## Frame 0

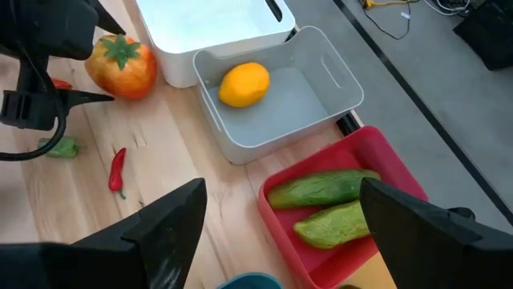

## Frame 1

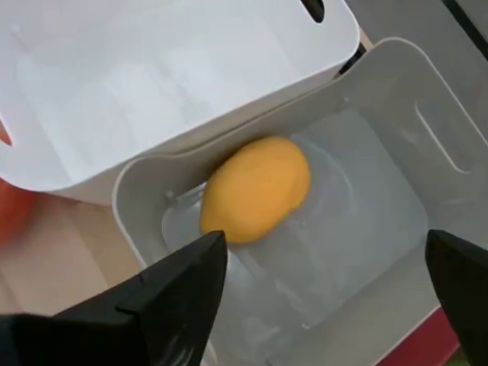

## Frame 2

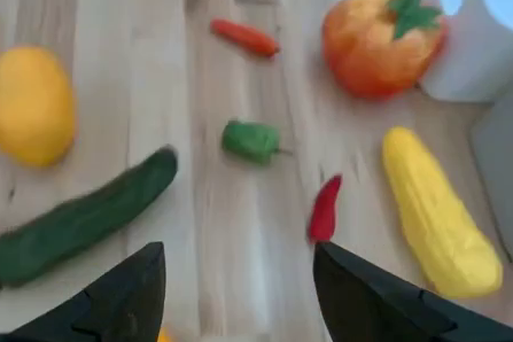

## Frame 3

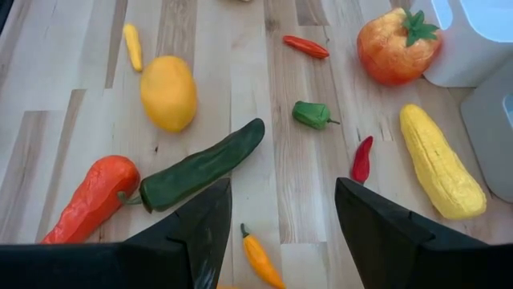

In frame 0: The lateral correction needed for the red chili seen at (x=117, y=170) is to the left.
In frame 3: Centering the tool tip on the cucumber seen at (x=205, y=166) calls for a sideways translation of 6 cm to the left.
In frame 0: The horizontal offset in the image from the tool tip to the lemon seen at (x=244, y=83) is 3 cm to the left.
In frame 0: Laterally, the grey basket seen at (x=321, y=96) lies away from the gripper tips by 9 cm to the right.
